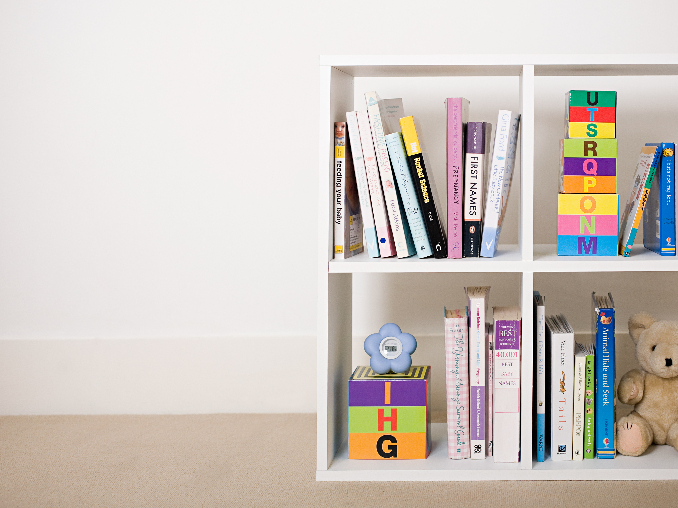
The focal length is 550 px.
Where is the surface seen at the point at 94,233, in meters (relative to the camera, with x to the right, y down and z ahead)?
(-0.68, -0.06, 1.56)

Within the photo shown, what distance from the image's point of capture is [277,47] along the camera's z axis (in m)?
1.50

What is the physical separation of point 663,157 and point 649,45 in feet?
1.62

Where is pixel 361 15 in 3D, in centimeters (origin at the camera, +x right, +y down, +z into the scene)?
(6, -64, 147)

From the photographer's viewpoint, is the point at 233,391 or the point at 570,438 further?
the point at 233,391

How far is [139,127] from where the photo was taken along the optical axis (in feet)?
5.03

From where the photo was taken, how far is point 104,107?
1535 millimetres

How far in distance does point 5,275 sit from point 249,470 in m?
0.94

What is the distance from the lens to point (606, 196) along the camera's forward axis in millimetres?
1118

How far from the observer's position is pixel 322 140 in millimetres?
1108

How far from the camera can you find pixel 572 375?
1.11m

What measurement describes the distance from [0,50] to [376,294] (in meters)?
1.23

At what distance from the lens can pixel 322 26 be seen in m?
1.49

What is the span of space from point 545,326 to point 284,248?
0.72 meters

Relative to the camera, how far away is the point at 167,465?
121 centimetres

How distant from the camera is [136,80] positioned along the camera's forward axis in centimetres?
153

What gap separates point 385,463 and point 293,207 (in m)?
0.72

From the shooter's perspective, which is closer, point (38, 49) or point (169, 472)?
point (169, 472)

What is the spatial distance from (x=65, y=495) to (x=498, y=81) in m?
1.39

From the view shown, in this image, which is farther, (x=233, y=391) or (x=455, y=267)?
(x=233, y=391)

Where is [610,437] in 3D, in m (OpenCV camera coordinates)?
(0.56, 0.38, 1.13)
